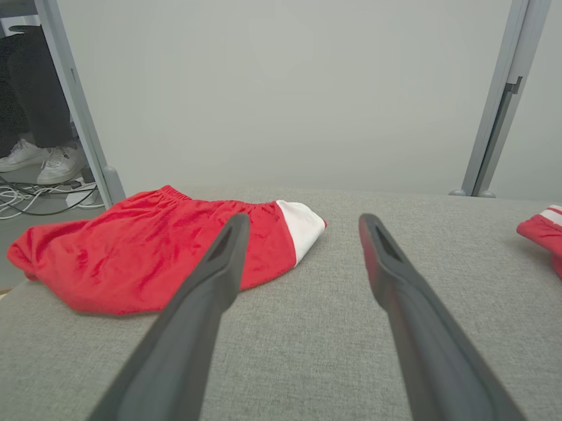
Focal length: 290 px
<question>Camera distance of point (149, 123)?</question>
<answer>~0.763 m.</answer>
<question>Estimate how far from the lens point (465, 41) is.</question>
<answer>~0.502 m.</answer>
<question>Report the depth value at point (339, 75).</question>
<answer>~0.590 m.</answer>
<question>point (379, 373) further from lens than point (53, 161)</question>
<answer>No.</answer>
